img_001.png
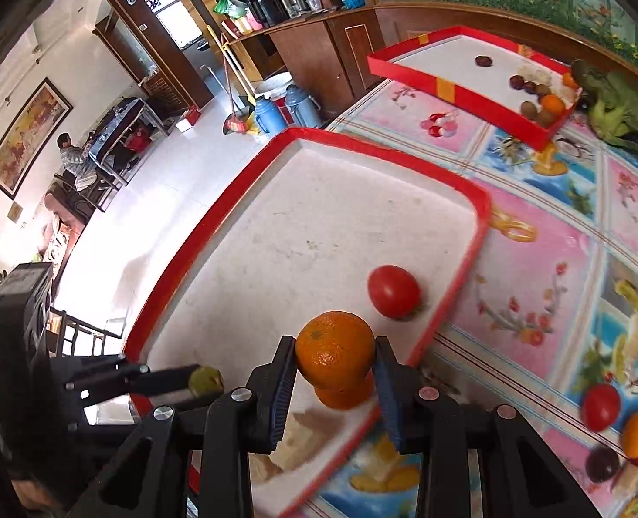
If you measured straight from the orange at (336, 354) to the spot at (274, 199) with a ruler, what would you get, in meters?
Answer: 0.182 m
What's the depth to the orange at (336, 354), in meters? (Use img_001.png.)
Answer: 0.097 m
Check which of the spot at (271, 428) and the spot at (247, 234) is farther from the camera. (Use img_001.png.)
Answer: The spot at (247, 234)
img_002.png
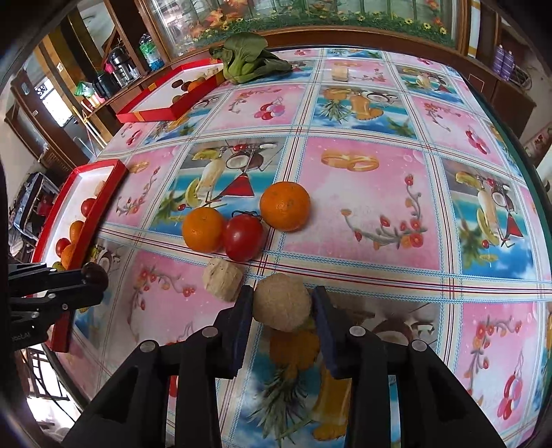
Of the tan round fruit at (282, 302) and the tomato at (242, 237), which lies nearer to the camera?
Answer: The tan round fruit
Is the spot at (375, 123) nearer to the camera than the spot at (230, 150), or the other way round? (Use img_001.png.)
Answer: The spot at (375, 123)
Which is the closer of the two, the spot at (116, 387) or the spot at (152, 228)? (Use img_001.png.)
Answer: The spot at (116, 387)
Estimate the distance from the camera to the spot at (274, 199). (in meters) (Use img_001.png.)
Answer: 0.246 m
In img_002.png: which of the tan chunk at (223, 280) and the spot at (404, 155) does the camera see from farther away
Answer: The spot at (404, 155)
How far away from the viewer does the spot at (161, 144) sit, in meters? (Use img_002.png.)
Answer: 0.264 m
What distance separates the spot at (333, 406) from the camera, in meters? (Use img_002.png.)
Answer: 0.098 m
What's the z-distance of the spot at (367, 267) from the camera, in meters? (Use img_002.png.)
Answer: 0.137 m
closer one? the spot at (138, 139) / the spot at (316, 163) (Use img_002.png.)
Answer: The spot at (316, 163)
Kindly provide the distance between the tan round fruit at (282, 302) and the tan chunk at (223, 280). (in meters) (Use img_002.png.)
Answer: 0.042 m
